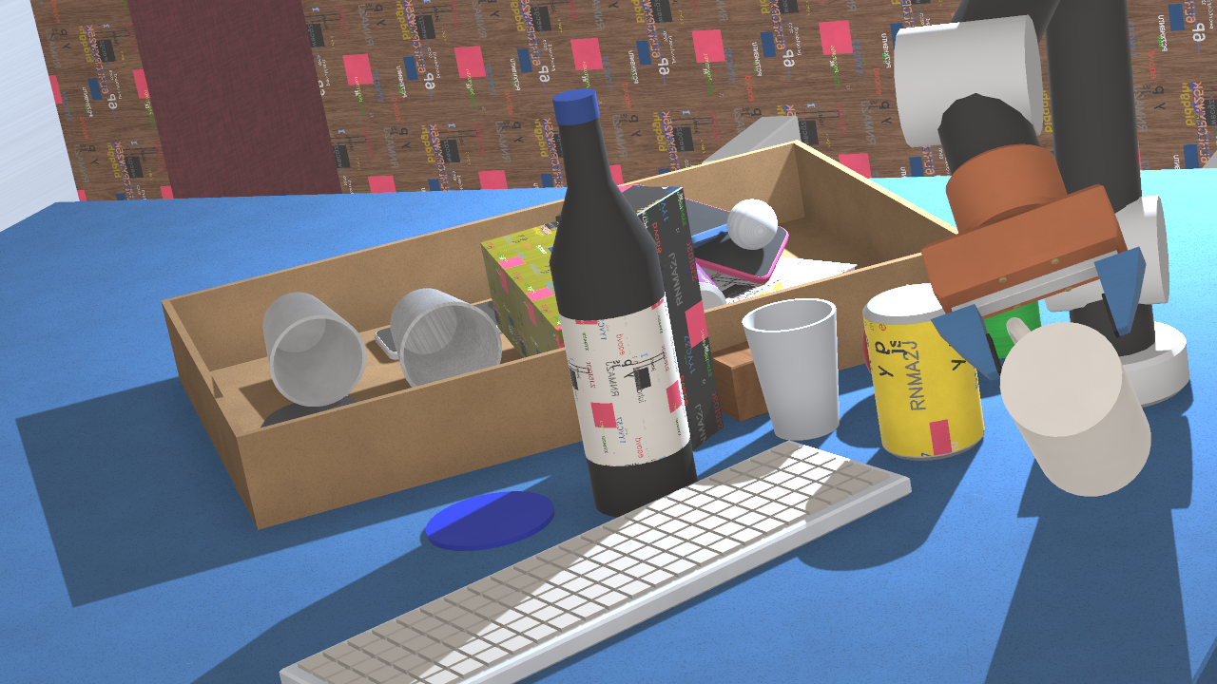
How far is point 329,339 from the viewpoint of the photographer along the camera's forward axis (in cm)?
220.2

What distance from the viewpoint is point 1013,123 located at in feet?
5.65

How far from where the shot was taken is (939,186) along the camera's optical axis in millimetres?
2544

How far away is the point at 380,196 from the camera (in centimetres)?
285.8

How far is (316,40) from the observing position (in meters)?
6.17

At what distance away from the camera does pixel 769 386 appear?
2.00 m

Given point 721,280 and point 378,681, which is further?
point 721,280

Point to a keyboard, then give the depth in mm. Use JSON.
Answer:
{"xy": [612, 574], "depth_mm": 1793}

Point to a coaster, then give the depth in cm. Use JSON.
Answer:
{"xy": [490, 521], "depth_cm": 195.1}

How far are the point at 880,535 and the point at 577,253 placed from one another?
11.14 inches

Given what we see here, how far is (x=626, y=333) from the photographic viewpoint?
6.153ft

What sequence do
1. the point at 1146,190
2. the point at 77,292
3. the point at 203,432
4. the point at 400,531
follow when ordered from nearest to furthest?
the point at 400,531, the point at 203,432, the point at 1146,190, the point at 77,292

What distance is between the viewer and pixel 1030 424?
1.61 m

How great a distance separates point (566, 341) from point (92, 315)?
86.2cm

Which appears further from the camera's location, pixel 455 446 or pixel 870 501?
pixel 455 446

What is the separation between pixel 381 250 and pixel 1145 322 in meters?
0.74

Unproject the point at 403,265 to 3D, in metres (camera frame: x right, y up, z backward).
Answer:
(-0.182, 0.068, -2.416)

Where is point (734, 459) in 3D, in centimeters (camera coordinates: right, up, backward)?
(9.2, -8.6, -199.2)

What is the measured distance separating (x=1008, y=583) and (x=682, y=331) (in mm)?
383
